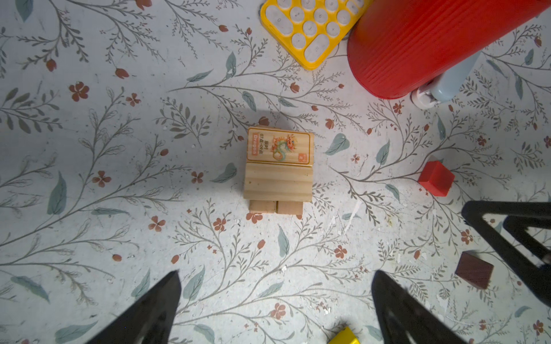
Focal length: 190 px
The actual distance between pixel (48, 164) and the wood block tower at (278, 166) is close to 205mm.
The camera sees the wood block tower at (278, 166) at a depth of 168mm.
From the lens, pixel (438, 165) is about 236mm away.
The depth of pixel (126, 266) is 178mm.
Relative to the camera, pixel (167, 160) sits at a depth of 191mm.
The Euclidean distance from pixel (438, 165) to pixel (167, 160) measures 309mm.
